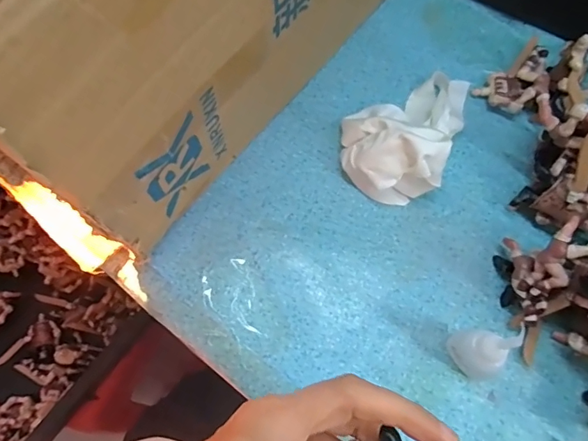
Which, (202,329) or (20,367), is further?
(20,367)

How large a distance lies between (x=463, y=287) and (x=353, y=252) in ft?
0.29

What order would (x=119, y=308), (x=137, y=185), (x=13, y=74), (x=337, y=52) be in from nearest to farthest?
(x=13, y=74)
(x=137, y=185)
(x=337, y=52)
(x=119, y=308)

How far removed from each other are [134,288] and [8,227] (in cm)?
39.5

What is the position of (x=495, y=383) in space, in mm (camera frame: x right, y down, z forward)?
(146, 118, 320)

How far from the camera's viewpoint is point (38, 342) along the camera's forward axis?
0.61 metres

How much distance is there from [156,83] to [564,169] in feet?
0.95

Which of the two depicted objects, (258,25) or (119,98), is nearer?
(119,98)

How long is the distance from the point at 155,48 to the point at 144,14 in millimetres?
19

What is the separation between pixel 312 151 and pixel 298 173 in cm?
2.4

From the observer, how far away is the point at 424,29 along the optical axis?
41.9 cm

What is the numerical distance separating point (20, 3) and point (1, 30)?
0.01m

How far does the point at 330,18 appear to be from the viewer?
0.35 metres

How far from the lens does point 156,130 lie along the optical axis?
0.798 feet

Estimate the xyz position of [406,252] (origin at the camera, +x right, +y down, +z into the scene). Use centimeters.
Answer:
(8.9, 2.5, 34.9)

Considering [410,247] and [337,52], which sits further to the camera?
[337,52]

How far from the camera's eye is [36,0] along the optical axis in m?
0.15

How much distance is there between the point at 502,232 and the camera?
0.35 metres

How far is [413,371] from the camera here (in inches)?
12.64

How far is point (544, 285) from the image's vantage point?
29.7 centimetres

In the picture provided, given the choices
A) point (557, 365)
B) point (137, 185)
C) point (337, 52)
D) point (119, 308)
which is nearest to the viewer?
point (137, 185)

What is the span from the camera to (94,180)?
0.22m

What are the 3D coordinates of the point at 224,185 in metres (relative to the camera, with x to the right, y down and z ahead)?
(-0.058, -0.029, 0.370)
